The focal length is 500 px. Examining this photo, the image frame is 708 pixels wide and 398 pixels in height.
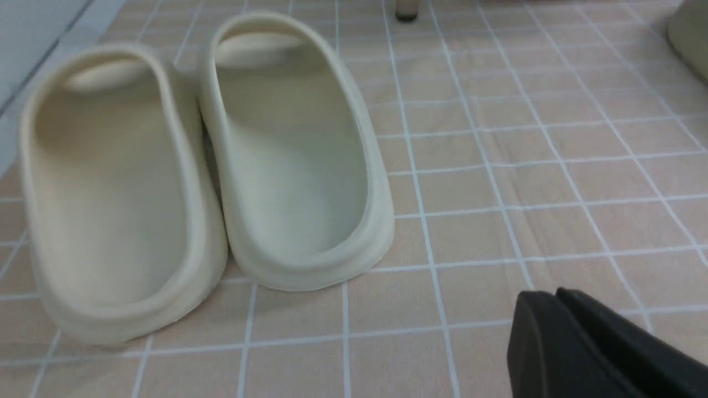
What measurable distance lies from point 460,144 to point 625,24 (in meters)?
0.251

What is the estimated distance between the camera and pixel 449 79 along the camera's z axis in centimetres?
40.9

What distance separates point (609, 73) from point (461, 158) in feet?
0.554

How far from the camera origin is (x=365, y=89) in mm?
405

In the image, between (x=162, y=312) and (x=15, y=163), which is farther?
(x=15, y=163)

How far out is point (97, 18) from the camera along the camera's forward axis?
1.746 ft

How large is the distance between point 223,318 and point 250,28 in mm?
179

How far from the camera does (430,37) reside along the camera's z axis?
46.4 cm

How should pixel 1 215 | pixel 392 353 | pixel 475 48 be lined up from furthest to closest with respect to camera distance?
pixel 475 48 > pixel 1 215 > pixel 392 353

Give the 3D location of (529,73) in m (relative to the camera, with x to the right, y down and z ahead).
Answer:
(0.141, -0.108, 0.410)

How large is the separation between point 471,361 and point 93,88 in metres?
0.280

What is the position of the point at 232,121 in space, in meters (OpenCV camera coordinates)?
(-0.082, -0.055, 0.328)

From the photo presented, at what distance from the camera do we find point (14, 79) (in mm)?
440

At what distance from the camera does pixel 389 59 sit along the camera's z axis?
0.440 metres

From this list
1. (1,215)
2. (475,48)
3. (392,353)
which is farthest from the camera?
(475,48)

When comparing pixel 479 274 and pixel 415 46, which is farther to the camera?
pixel 415 46

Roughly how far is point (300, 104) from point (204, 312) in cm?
16.4

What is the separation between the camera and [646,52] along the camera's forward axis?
16.78 inches

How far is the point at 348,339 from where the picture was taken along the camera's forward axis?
0.780 feet

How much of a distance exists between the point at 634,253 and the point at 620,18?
30.6 centimetres

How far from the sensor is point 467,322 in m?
0.241

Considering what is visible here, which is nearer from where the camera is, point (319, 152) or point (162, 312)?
point (162, 312)

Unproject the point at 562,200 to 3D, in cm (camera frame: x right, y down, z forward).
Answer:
(12.3, -0.3, 30.0)
